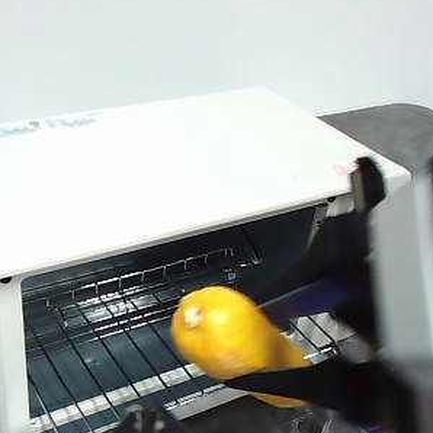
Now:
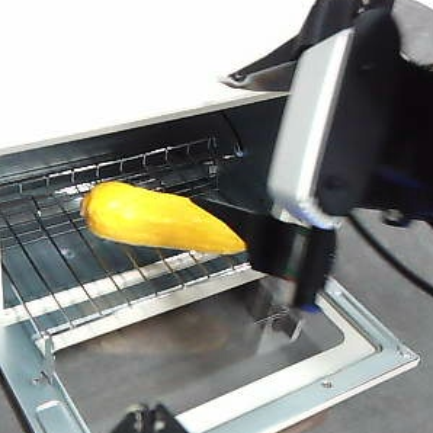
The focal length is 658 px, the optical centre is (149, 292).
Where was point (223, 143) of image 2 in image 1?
[240, 252]
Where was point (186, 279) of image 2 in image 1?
[207, 385]
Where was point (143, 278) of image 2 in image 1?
[163, 385]
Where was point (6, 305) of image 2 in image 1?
[32, 415]
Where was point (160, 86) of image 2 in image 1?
[174, 208]
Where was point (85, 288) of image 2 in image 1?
[107, 396]
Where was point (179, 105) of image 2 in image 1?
[191, 225]
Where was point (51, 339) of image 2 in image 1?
out of view
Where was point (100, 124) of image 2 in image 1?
[119, 245]
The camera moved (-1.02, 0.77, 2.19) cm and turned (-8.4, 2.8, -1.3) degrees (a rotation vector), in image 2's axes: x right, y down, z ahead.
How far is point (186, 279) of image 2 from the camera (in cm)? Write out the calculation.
Same point in image 1: (207, 385)
Lens distortion: small
Corrected for the turn = (207, 385) rotated by (8.4, -2.8, 1.3) degrees = (173, 289)
Disparity in x = 173 - 186 = -13 px
Pixels from centre = 173 - 149 = 24 px
Depth = (focal length * move right - pixels from centre * move ahead) / disparity = (658 * (-1.02) - 24 * 2.19) / (-13) = (-671.16 - 52.56) / (-13) = -723.72 / (-13) = 55.7 cm
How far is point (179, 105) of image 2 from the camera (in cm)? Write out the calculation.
Same point in image 1: (191, 225)
Lens distortion: small
Corrected for the turn = (191, 225) rotated by (8.4, -2.8, 1.3) degrees = (162, 126)
Disparity in y = 126 - 105 = 21 px
Pixels from centre = 126 - 292 = -166 px
Depth = (focal length * move down - pixels from centre * move ahead) / disparity = (658 * 0.77 - (-166) * 2.19) / 21 = (506.66 - (-363.54)) / 21 = 870.2 / 21 = 41.4 cm
